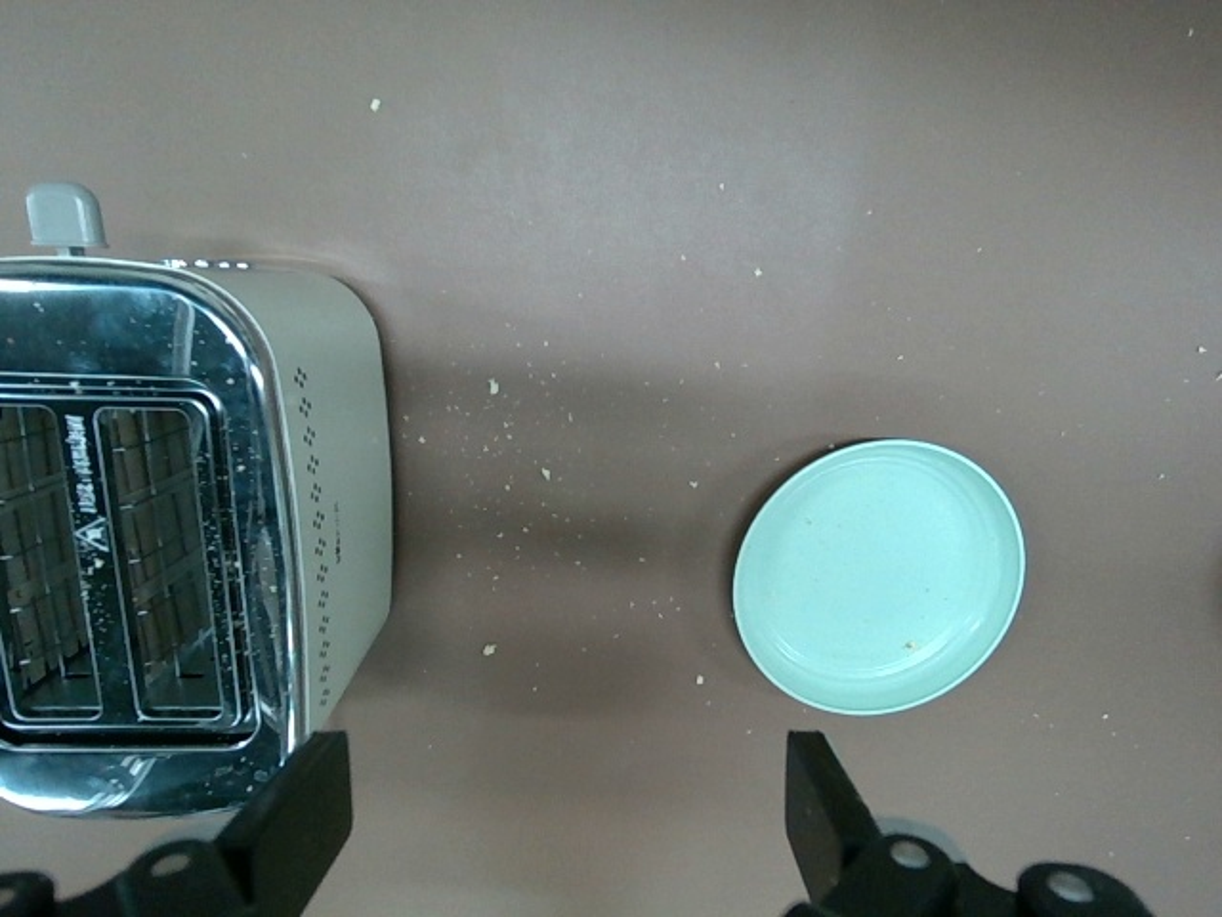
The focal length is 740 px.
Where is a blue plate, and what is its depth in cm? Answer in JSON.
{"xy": [881, 564], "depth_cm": 51.1}
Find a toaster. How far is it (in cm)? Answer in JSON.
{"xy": [197, 440], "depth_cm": 29.0}
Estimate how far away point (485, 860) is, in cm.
56.6
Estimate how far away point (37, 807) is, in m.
0.329
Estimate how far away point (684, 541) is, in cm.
50.6
